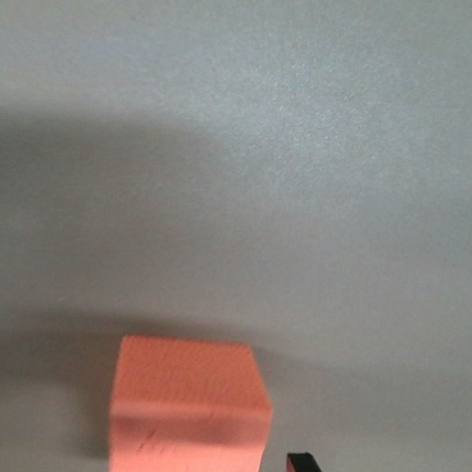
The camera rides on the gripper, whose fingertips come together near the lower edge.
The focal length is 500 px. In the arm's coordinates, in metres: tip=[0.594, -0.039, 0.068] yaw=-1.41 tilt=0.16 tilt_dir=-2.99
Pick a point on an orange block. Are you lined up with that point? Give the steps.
Orange block: at (190, 409)
Going straight down, the gripper lands at: (144, 443)
Offset right in the image ≈ 0.016 m
Offset up in the image ≈ 0.014 m
Image right, in the arm's axes = (cos(yaw), sin(yaw)) = (cos(-1.41), sin(-1.41)) = (0.160, -0.987)
Image up, in the arm's axes = (-sin(yaw), cos(yaw)) = (0.987, 0.160)
Move = offset right × image right + offset up × image up = 0.016 × (0.160, -0.987) + 0.014 × (0.987, 0.160) = (0.016, -0.014) m
New position = tip + move = (0.594, -0.039) + (0.016, -0.014) = (0.610, -0.053) m
Length of the move = √(0.016² + (-0.014)²) = 0.021 m
Lined up (within 0.02 m)? 0.021 ≥ 0.02, so no
